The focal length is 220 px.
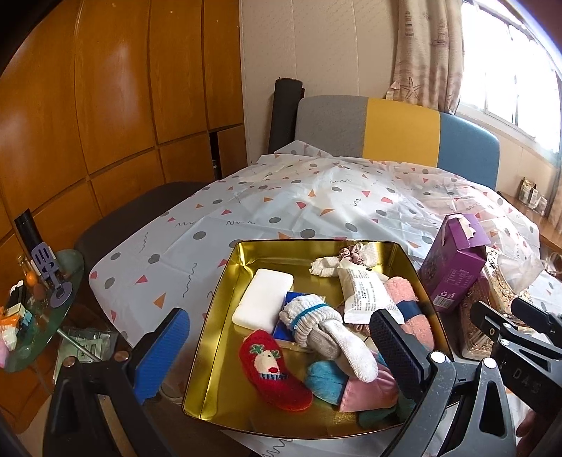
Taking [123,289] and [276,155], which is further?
[276,155]

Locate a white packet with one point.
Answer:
(365, 292)

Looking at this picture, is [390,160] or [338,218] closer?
[338,218]

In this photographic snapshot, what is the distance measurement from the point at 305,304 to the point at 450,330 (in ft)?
0.808

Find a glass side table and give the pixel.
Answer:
(37, 310)

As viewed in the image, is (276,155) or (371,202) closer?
(371,202)

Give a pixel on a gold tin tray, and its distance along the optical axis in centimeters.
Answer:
(224, 316), 27.4 centimeters

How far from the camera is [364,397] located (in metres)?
0.151

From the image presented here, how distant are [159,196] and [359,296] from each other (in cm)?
78.6

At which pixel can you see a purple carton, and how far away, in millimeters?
[453,266], 222 millimeters

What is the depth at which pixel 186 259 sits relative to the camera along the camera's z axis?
0.400 m

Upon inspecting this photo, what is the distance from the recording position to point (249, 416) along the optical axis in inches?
6.33

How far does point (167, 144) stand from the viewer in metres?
0.936

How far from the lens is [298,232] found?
452mm

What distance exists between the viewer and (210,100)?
3.628ft

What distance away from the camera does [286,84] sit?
109.7 centimetres

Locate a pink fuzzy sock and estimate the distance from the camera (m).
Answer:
(411, 310), 0.227 m

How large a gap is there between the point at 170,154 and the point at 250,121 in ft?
2.389

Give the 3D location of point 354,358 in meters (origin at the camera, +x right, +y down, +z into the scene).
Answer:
(0.066, 0.112, 0.157)

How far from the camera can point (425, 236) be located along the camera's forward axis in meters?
0.443

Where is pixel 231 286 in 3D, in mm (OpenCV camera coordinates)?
(-75, 86, 312)

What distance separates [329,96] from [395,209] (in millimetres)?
811

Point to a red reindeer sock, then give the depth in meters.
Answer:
(274, 373), 0.179 meters
